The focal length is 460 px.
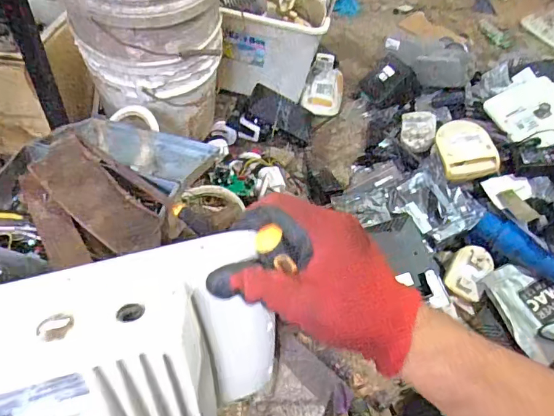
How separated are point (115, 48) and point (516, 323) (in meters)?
0.917

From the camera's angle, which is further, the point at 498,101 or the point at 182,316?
the point at 498,101

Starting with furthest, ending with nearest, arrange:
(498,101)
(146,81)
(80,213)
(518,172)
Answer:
(498,101), (518,172), (146,81), (80,213)

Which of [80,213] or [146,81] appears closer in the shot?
[80,213]

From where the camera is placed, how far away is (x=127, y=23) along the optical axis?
79.3cm

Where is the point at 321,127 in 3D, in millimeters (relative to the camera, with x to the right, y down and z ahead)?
(122, -222, 1269)

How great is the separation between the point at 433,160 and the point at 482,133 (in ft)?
0.389

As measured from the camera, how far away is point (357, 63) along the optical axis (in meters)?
1.541

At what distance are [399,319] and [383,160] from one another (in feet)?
2.986

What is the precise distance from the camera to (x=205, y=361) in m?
0.360

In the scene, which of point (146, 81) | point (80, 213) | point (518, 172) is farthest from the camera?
point (518, 172)

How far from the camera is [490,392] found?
27.2 centimetres

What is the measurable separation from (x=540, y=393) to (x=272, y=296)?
174mm

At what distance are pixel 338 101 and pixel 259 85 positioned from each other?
0.248m

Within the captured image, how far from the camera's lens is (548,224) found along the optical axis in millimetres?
960

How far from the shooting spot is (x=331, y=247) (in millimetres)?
306

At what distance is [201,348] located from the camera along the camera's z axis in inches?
13.65

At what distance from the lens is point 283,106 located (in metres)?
1.251

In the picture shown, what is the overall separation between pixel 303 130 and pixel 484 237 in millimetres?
528

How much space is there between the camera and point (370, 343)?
296mm

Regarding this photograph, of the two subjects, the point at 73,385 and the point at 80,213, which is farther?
the point at 80,213

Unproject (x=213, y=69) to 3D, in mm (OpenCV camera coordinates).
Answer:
(-136, -294, 989)

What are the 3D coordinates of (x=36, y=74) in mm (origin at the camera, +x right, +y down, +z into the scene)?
(-464, -257, 904)
